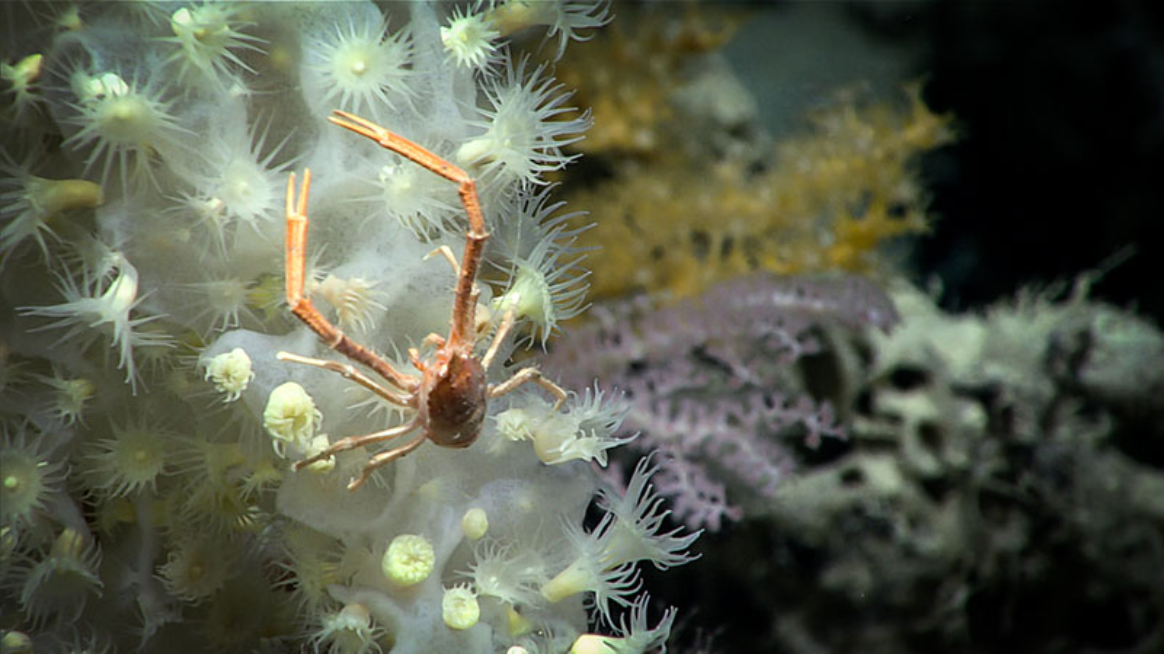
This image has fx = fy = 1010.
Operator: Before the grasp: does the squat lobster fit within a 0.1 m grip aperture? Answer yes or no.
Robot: Yes
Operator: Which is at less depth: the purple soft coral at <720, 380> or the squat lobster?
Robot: Pretty sure it's the squat lobster.
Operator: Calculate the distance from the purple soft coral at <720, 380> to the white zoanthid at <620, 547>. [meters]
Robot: 0.11 m or so.
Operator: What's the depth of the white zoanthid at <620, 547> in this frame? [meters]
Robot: The white zoanthid at <620, 547> sits about 0.21 m away.
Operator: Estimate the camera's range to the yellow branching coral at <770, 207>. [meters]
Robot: Close to 0.38 m.
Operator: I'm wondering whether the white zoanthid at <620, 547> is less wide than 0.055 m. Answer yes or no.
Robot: Yes
